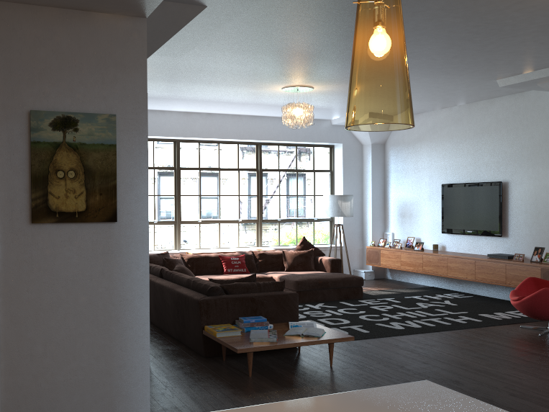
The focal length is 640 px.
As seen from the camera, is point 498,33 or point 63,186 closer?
point 63,186

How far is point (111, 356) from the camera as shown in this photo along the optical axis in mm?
3571

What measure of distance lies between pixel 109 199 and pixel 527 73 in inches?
236

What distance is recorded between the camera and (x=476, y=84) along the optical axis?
27.9ft

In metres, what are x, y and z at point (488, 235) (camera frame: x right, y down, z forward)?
(3.21, 0.44, 9.65)

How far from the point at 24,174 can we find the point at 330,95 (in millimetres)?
6431

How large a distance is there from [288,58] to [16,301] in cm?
438

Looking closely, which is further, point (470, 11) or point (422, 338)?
point (422, 338)

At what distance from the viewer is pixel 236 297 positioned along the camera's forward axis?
19.9 feet

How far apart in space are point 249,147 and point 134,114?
8.11 m

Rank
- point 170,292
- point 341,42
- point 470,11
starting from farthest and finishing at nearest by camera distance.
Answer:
point 170,292 → point 341,42 → point 470,11

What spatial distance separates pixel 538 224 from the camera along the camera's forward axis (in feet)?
29.2

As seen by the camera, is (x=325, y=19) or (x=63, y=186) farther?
(x=325, y=19)

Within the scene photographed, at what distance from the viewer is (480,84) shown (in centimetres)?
852

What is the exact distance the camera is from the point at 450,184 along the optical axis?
1041 centimetres

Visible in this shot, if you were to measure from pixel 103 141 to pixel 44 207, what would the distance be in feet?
1.56

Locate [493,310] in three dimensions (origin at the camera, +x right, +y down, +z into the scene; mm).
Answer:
(2908, 1379, 8497)

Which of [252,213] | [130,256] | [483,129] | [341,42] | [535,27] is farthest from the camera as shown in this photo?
[252,213]

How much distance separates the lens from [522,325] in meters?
7.48

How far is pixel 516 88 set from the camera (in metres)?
8.87

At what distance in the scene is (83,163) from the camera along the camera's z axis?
137 inches

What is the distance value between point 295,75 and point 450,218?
4106 millimetres

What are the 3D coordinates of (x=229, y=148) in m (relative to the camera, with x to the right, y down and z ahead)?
(-0.82, -1.05, 11.54)
